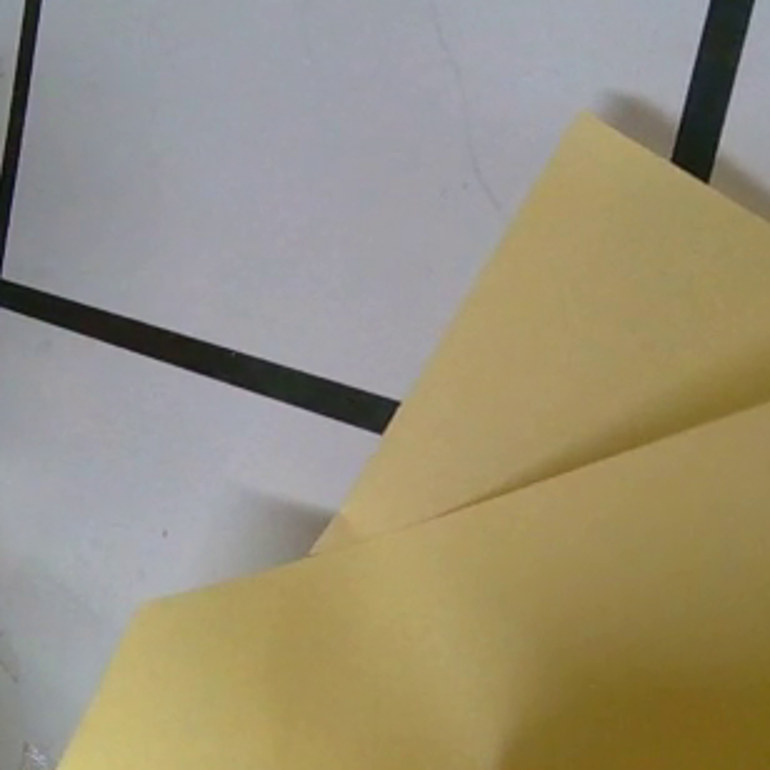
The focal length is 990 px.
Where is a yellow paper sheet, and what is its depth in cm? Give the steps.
Location: (641, 308)
Edges: (539, 180), (632, 446)
Span in pixels = √((632 - 539)² + (446 - 180)²) = 282 px
Physical span ≈ 2.7 cm
Depth = focal length · physical span / span in pixels = 990 · 2.7 / 282 = 9.5 cm
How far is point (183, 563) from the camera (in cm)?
12.1
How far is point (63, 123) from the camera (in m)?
0.131
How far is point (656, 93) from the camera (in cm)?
8.7
